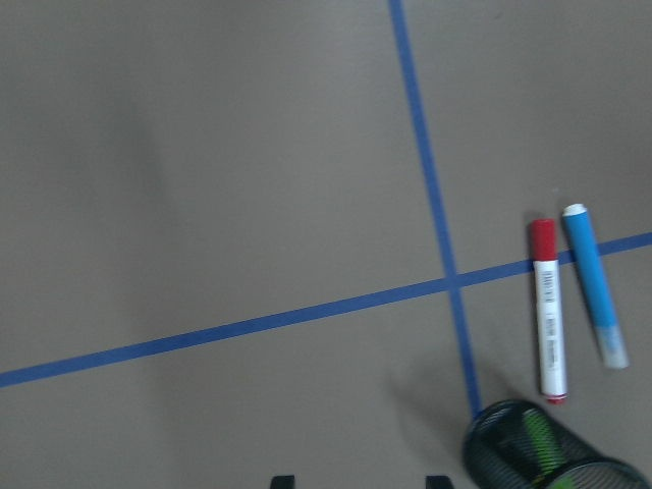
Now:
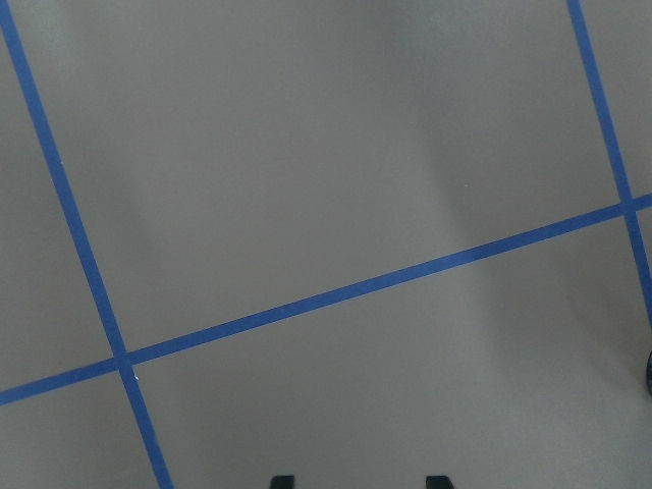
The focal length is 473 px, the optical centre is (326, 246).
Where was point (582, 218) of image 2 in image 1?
[403, 290]
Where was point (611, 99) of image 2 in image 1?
[443, 172]
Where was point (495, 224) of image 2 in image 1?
[313, 289]
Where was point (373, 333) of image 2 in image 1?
[175, 391]
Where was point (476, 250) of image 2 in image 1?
[290, 314]
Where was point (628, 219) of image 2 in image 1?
[451, 294]
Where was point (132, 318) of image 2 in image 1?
out of view
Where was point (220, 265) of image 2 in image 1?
[14, 308]
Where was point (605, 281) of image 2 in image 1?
[422, 356]
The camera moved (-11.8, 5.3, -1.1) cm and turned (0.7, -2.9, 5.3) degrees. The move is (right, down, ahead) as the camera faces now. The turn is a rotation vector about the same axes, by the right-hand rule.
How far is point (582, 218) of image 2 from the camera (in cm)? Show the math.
Match in image 1: (403, 290)
Lens distortion: small
Without the rotation = (403, 290) rotated by (-0.7, 2.9, -5.3) degrees = (432, 288)
Disparity in x = 432 - 582 = -150 px
Pixels from centre = 432 - 326 = 106 px
Depth = (focal length * move right - pixels from centre * move ahead) / disparity = (473 * (-11.8) - 106 * (-1.1)) / (-150) = (-5581.4 - (-116.6)) / (-150) = -5464.8 / (-150) = 36.4 cm
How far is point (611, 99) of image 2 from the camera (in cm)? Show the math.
Match in image 1: (443, 172)
Lens distortion: small
Without the rotation = (443, 172) rotated by (-0.7, 2.9, -5.3) degrees = (461, 165)
Disparity in x = 461 - 611 = -150 px
Pixels from centre = 461 - 326 = 135 px
Depth = (focal length * move right - pixels from centre * move ahead) / disparity = (473 * (-11.8) - 135 * (-1.1)) / (-150) = (-5581.4 - (-148.5)) / (-150) = -5432.9 / (-150) = 36.2 cm
